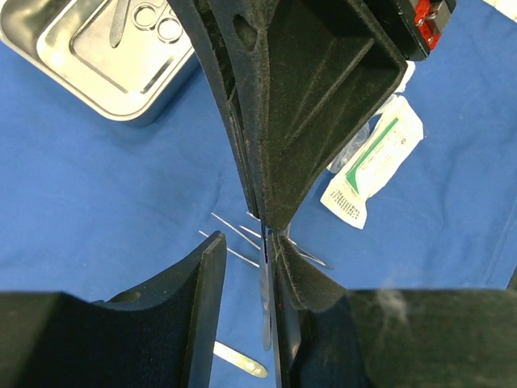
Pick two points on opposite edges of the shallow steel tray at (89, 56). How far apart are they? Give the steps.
True size: about 13.7 cm
Opposite edges: (27, 60), (189, 60)
Size in pixels = 189 - 27 = 162 px
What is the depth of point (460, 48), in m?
0.341
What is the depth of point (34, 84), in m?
0.308
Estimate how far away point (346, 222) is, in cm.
31.5
